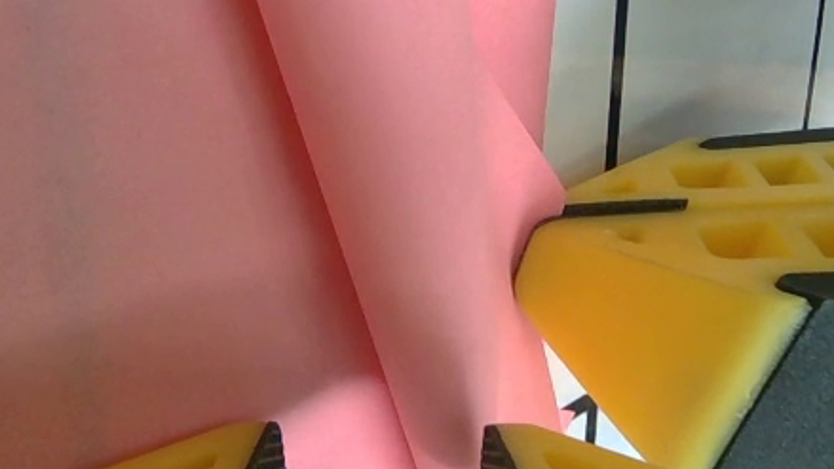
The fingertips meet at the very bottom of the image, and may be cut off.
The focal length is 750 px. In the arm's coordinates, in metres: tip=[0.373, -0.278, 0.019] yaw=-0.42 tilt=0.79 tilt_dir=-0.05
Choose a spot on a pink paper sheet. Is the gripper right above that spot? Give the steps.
Pink paper sheet: pixel (97, 202)
Spot straight below the gripper: (326, 423)
Offset right in the picture ≈ -0.029 m
Offset up in the picture ≈ 0.035 m
Picture right, in the arm's axes = (cos(yaw), sin(yaw)) = (cos(-0.42), sin(-0.42)) = (0.913, -0.408)
Picture up, in the arm's axes = (-sin(yaw), cos(yaw)) = (0.408, 0.913)
Move = offset right * picture right + offset up * picture up = -0.029 * (0.913, -0.408) + 0.035 * (0.408, 0.913) = (-0.012, 0.044) m
Target = tip + move = (0.373, -0.278) + (-0.012, 0.044) = (0.361, -0.234) m
Distance to move = sqrt((-0.012)^2 + 0.044^2) = 0.046 m
Lined up (within 0.02 m)? 0.046 >= 0.02, so no
